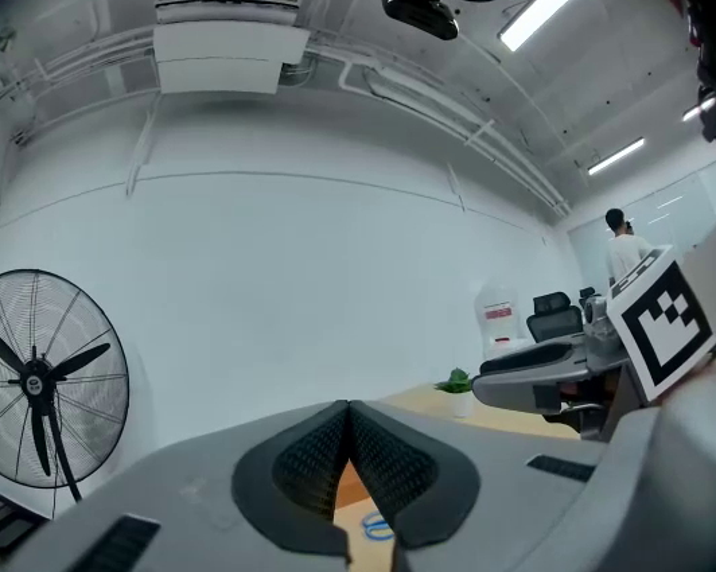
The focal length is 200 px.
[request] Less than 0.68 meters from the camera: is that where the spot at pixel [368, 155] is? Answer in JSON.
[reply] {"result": false}
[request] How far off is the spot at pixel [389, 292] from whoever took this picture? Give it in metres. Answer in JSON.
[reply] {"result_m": 1.16}
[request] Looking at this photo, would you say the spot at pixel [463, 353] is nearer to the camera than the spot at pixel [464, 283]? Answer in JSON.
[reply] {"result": true}
